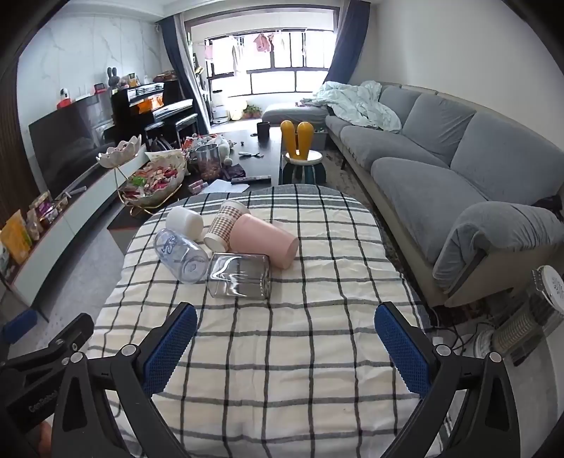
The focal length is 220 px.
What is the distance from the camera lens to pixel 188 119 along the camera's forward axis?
2402mm

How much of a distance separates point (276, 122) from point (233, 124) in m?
2.006

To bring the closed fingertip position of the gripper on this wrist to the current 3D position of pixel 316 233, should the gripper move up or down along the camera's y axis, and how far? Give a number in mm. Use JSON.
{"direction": "up", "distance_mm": 56}

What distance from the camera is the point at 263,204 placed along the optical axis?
1.764 ft

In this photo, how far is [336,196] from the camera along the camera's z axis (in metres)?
0.552

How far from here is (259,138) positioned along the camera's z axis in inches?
52.31

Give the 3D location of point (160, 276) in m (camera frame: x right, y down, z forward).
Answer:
(-0.244, 0.067, 0.372)

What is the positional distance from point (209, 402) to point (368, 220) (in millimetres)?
472

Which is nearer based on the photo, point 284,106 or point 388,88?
point 388,88

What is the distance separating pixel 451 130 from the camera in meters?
1.005

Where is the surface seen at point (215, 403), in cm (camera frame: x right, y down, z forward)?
(-9.0, 20.8, 21.3)

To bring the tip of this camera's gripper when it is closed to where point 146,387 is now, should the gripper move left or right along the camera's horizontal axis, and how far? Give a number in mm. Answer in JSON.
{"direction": "left", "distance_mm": 50}

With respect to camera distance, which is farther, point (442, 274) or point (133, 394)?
point (442, 274)

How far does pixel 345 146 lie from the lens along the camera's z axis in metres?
1.611

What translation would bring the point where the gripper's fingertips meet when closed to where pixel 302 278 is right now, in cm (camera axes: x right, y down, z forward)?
(2.8, 2.4, 24.0)

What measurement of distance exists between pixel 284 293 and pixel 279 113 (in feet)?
7.969

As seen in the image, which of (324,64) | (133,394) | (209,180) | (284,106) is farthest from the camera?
(324,64)

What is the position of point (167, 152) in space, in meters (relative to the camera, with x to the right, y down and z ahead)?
(-0.510, -0.393, 0.784)

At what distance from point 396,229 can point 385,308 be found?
3.098 feet

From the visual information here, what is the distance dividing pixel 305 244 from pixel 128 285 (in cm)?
37.5

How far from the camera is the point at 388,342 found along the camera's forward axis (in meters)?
0.088

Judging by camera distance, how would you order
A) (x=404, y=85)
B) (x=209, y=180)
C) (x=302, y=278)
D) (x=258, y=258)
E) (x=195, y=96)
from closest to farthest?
(x=258, y=258) < (x=302, y=278) < (x=209, y=180) < (x=404, y=85) < (x=195, y=96)

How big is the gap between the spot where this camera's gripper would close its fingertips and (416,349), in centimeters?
8.1

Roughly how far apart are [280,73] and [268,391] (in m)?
5.041

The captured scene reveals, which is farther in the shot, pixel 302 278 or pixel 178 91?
pixel 178 91

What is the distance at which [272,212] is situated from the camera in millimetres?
509

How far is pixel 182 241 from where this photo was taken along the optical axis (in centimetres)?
34.8
